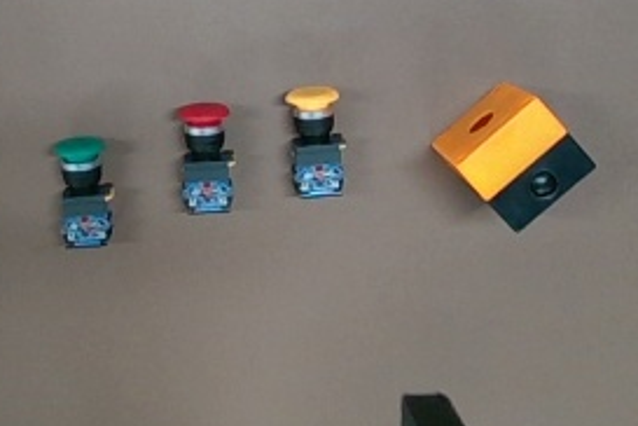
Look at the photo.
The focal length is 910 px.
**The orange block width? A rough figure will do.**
0.07m

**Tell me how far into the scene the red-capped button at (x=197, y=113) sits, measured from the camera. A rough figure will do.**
0.65m

